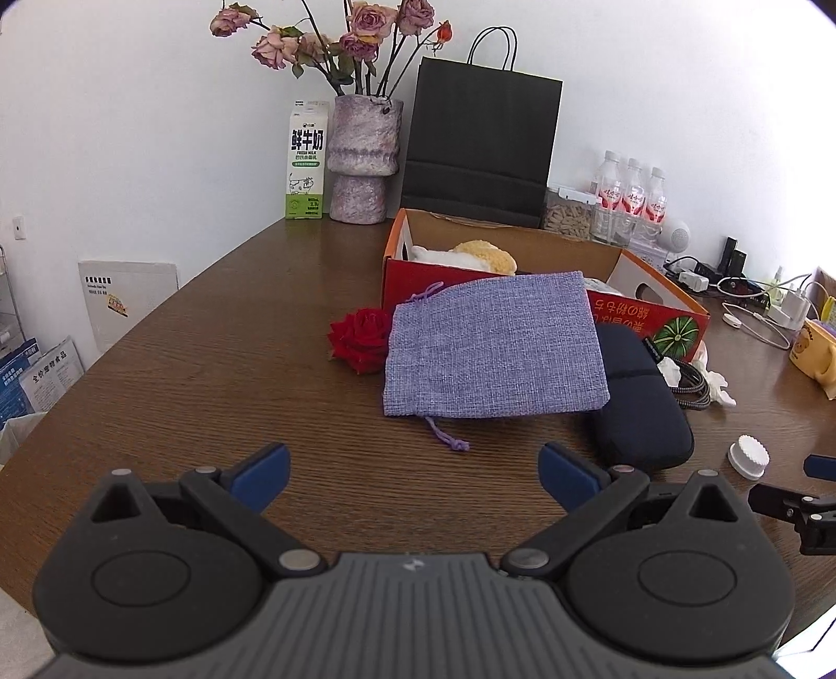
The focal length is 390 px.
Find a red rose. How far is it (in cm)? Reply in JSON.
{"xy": [358, 338], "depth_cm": 28.3}
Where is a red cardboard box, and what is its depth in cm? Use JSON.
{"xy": [654, 307], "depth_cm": 31.1}
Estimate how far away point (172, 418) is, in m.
0.222
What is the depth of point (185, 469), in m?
0.190
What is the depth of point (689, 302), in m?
0.351
